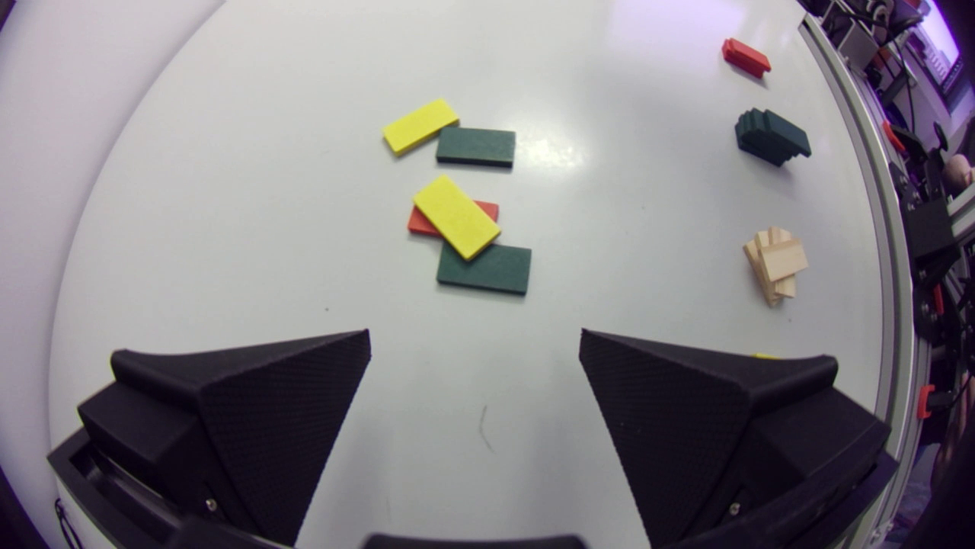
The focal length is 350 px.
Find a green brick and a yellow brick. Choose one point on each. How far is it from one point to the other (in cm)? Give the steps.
Green brick: pixel (496, 271), depth ≈ 15.8 cm
Yellow brick: pixel (458, 218), depth ≈ 16.0 cm
Difference in the image plane ≈ 3.0 cm
Depth difference = 16.0 - 15.8 = 0.2 cm
Straight-line distance = √(difference in the image plane² + depth difference²) = √(3.0² + 0.2²) = 3.0 cm
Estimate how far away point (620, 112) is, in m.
0.19
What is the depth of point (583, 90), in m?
0.20
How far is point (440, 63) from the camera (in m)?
0.21
